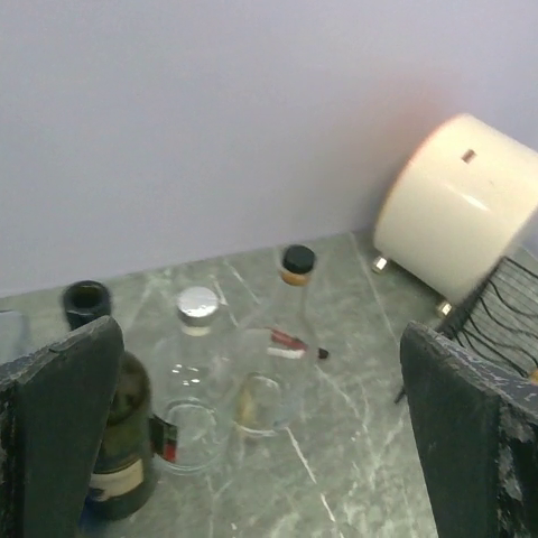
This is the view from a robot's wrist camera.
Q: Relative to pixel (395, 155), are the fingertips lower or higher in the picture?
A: lower
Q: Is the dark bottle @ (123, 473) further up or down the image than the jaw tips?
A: down
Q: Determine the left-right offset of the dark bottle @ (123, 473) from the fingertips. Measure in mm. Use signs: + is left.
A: +124
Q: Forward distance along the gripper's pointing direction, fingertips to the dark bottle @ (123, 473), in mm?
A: 41
